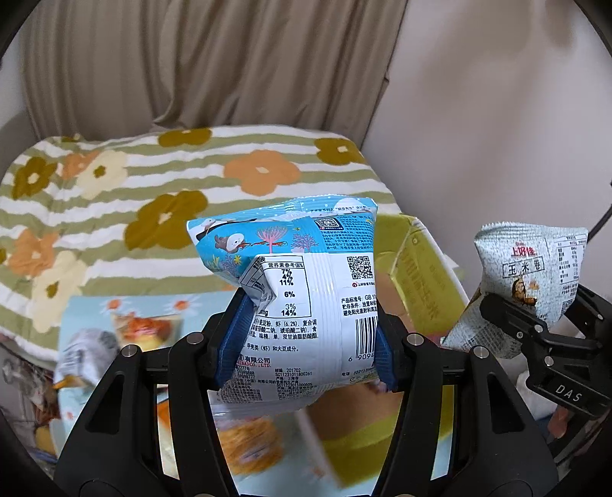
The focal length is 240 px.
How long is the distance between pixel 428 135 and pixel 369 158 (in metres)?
0.468

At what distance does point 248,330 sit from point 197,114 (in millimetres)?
1276

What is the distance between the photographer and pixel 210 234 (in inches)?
4.02

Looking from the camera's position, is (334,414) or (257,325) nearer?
(257,325)

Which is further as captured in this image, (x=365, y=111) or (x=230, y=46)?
(x=365, y=111)

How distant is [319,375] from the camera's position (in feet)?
0.281

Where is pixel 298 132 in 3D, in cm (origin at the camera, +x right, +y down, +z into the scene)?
(-4.6, -51.2, 110.6)

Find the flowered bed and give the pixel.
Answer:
(115,199)

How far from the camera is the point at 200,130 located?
3.132 ft

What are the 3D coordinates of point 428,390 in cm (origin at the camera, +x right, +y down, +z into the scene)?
(3.3, 4.3, 4.8)

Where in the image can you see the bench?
[92, 314]

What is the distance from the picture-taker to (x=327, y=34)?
862 millimetres

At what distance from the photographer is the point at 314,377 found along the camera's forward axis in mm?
86

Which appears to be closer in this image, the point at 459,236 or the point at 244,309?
the point at 244,309

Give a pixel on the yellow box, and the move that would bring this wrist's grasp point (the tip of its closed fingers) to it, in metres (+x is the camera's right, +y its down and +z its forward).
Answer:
(425, 275), offset (0.192, 0.032, 0.215)

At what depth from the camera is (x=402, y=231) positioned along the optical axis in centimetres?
37.7

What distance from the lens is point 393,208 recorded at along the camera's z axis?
84.8 cm

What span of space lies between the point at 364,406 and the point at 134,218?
30.53 inches

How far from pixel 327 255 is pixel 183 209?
70.9cm

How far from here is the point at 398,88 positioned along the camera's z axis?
0.966 metres

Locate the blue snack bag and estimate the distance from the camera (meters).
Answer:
(295,291), 0.088 meters
